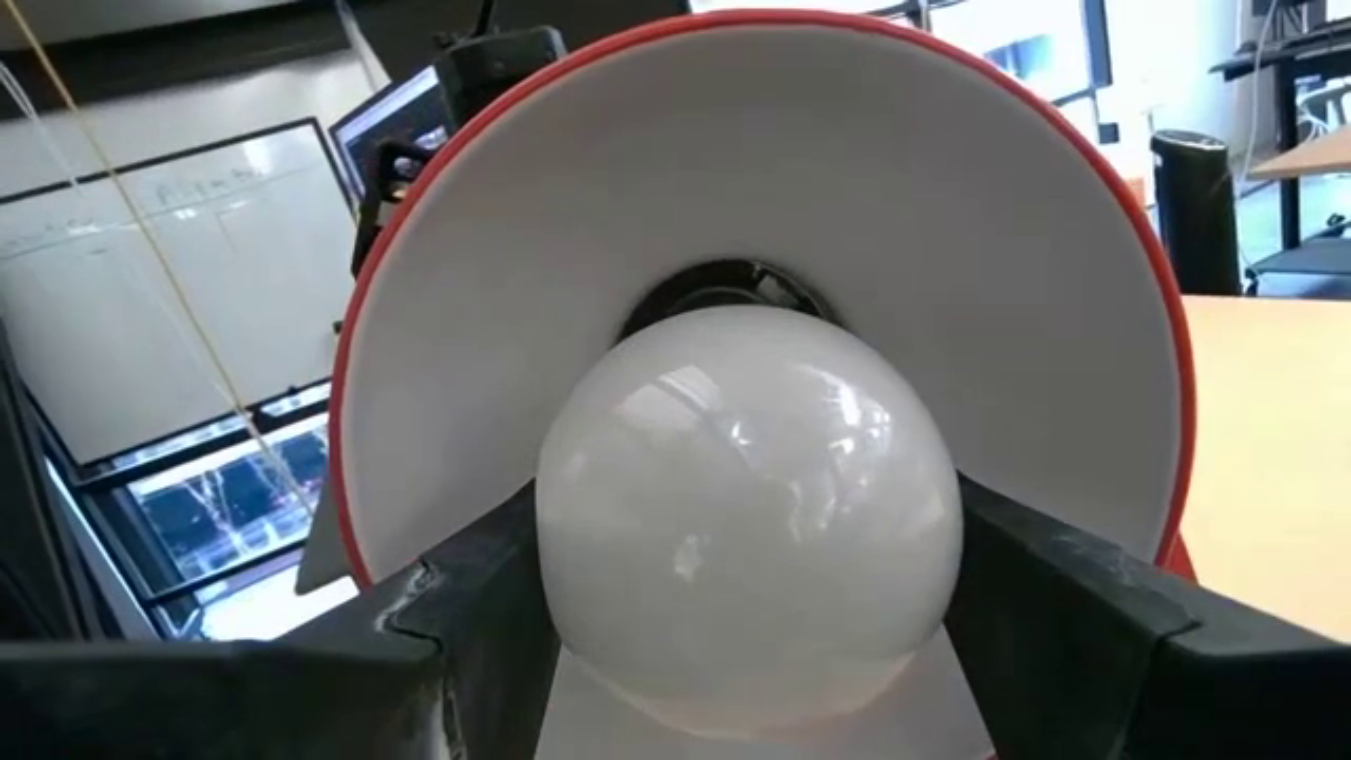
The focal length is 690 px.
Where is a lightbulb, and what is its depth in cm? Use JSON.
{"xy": [746, 505], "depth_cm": 7.5}
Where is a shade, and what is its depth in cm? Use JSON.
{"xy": [632, 191], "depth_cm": 10.4}
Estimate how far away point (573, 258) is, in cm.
10.9
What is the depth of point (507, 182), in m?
0.10
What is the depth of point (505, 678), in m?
0.07
